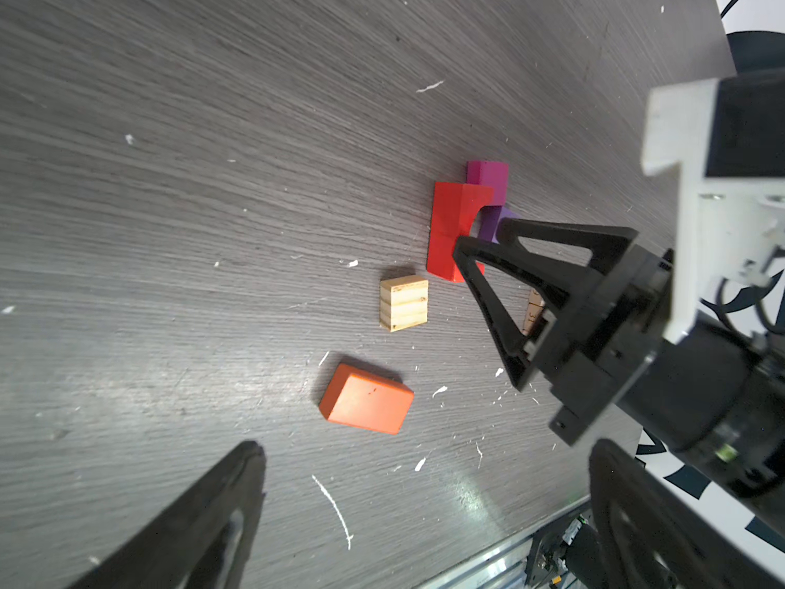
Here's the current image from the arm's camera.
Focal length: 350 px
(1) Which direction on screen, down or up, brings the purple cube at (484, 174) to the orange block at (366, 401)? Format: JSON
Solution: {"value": "down"}
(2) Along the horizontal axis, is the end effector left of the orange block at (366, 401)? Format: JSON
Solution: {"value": false}
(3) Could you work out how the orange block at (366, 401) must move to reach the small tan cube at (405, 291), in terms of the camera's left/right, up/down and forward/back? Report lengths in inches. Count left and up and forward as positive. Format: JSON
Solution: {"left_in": -1.0, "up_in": 2.6, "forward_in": 0.1}
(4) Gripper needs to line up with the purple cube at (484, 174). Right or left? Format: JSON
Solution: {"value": "right"}
